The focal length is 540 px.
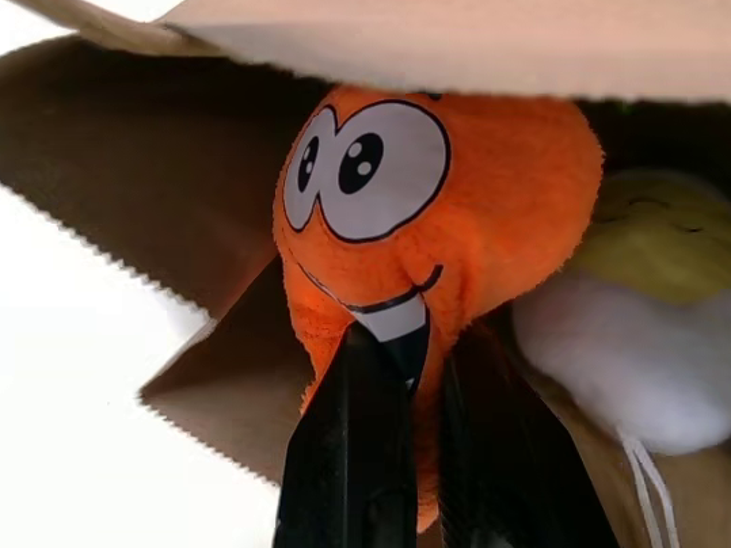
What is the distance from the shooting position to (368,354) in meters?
0.08

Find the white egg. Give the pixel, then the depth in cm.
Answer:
(666, 335), 12.9 cm

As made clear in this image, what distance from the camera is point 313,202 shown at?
0.277ft

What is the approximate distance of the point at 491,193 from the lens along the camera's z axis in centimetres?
7.1

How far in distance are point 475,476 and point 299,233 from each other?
45 millimetres

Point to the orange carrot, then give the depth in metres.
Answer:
[438,212], 0.070 metres

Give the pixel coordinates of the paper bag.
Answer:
(498, 11)

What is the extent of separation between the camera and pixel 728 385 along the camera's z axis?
12.3cm

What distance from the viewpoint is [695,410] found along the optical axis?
0.12 meters

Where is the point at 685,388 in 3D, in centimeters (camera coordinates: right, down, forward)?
(7.4, 2.6, 12.4)

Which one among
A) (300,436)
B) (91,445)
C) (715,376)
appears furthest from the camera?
(91,445)

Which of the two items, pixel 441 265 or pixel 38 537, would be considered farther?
pixel 38 537

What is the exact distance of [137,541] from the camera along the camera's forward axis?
0.15 meters

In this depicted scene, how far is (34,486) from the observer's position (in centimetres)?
16.7

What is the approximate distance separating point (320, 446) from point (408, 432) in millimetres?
11

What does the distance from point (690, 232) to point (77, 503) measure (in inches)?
7.42

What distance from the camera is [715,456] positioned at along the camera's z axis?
130mm

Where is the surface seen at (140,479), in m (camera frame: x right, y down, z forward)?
(-0.068, 0.063, 0.162)

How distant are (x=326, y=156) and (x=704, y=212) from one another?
107 mm

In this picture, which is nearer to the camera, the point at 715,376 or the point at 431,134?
the point at 431,134
